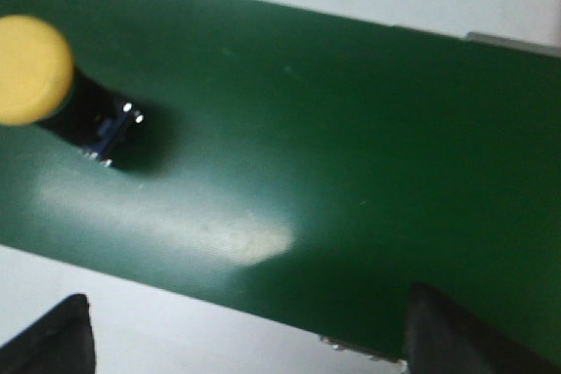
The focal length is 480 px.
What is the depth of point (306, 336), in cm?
27.5
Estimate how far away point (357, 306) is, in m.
0.209
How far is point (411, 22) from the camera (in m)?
0.294
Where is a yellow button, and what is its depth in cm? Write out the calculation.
Position in the image: (17, 63)
Opposite edges: (16, 16), (16, 124)
Span in the image = 124 - 16 = 108 px
Real span ~ 3.3 cm
Distance from the camera = focal length * real span / span in the image = 480 * 3.3 / 108 = 14.7 cm
